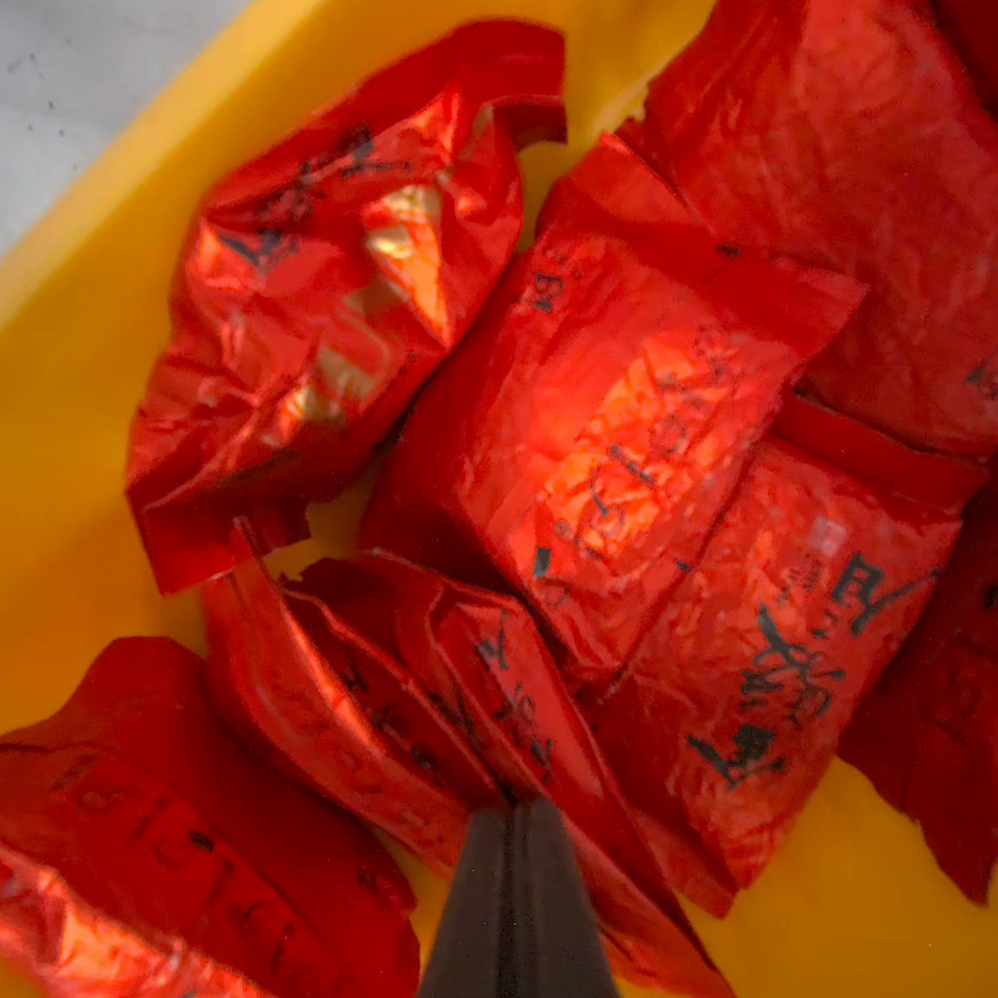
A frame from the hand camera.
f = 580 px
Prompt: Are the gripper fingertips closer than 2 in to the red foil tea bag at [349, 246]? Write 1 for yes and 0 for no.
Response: 0

